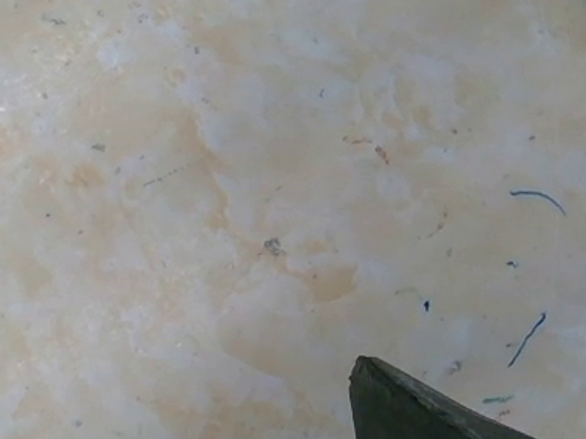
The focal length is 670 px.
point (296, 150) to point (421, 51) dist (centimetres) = 6
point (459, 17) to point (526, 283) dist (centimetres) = 11
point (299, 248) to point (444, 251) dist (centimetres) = 6
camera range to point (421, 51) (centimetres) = 29
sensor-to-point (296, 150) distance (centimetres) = 28
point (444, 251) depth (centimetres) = 28
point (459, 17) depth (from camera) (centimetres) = 29
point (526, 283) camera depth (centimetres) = 27
